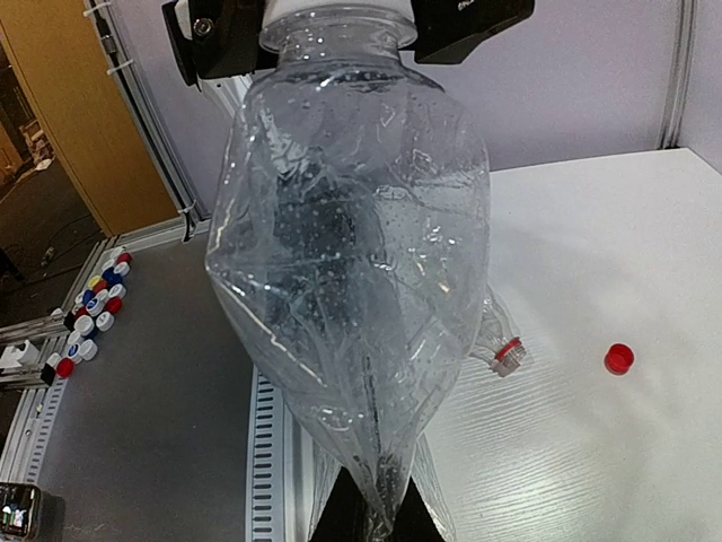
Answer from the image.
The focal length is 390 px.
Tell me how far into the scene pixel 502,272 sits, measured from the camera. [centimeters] 46.4
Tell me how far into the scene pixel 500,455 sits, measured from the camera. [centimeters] 30.9
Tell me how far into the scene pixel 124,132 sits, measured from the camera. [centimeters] 113.1
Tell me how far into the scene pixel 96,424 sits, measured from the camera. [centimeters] 42.2
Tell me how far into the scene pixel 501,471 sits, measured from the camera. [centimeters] 29.8
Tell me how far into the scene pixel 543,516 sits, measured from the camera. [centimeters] 25.7
